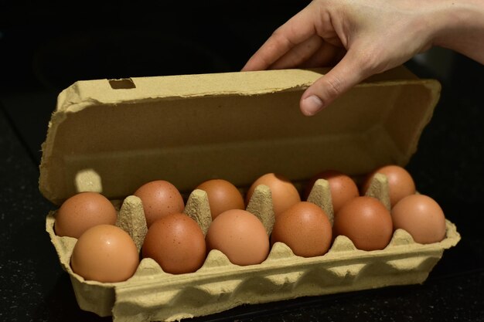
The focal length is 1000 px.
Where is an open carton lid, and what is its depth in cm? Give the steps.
Location: (225, 131)
Endpoints: (42, 147), (432, 110)
Span in the image = sqrt((432 - 42)^2 + (147 - 110)^2) = 392 px
True span: about 29.4 cm
Distance from the camera = focal length * true span / span in the image = 1000 * 29.4 / 392 = 75.0 cm
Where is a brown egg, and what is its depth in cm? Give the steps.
Location: (105, 255)
Endpoints: (72, 253), (138, 255)
Span in the image = sqrt((138 - 72)^2 + (255 - 253)^2) = 66 px
True span: about 4.3 cm
Distance from the camera = focal length * true span / span in the image = 1000 * 4.3 / 66 = 65.2 cm
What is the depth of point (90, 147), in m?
0.73
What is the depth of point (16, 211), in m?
0.77
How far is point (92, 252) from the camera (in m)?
0.65
